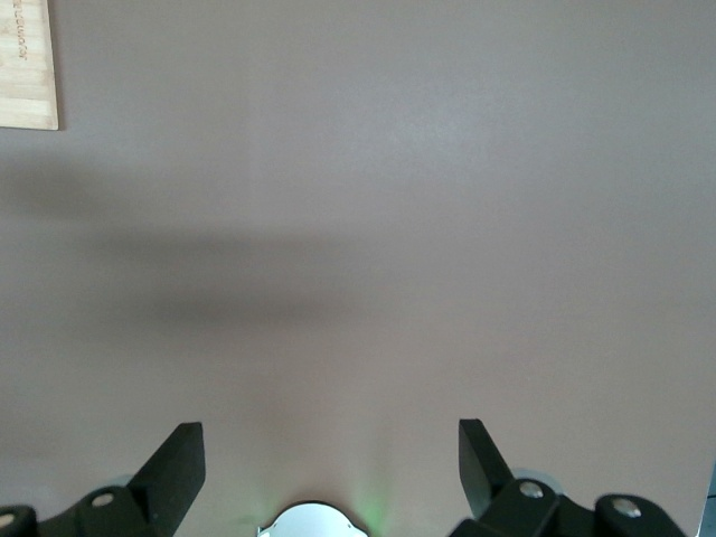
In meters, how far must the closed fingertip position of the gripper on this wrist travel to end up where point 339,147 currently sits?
0.492

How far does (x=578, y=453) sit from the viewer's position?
0.710 metres

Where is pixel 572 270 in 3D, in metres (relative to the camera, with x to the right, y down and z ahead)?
(0.314, 0.000, 0.641)

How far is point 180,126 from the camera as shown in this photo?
59.0cm

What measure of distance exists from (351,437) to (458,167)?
0.452 metres

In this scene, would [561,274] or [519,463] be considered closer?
[561,274]

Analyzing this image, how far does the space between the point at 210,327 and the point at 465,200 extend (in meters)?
0.421

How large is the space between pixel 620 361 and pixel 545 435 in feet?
0.549

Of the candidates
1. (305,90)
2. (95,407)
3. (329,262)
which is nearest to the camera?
(305,90)

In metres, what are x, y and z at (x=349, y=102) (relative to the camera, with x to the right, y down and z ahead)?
(-0.015, -0.228, 0.585)

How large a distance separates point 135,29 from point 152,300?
1.214 ft

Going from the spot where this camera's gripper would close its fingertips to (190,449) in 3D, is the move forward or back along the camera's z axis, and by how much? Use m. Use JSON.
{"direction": "back", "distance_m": 0.025}

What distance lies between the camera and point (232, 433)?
695 millimetres

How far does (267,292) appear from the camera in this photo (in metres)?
0.643

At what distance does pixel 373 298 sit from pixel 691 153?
1.627ft

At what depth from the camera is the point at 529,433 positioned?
27.59 inches

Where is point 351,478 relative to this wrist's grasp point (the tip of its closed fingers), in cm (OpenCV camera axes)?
(-0.4, 28.6, 55.2)

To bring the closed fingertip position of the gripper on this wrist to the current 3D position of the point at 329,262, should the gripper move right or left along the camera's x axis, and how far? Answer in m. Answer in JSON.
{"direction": "left", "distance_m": 0.035}

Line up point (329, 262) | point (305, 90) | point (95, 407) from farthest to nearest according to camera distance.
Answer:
point (95, 407)
point (329, 262)
point (305, 90)

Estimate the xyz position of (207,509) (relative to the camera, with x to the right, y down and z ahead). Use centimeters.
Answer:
(-25.9, 40.5, 72.6)

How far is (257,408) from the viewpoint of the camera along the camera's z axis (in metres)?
0.686

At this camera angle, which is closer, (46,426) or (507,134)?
(507,134)

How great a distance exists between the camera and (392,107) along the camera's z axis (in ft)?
1.928

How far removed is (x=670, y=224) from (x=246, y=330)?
647mm

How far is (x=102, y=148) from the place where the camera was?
594 millimetres

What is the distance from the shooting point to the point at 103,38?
56.3 cm

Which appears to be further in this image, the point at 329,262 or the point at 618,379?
the point at 618,379
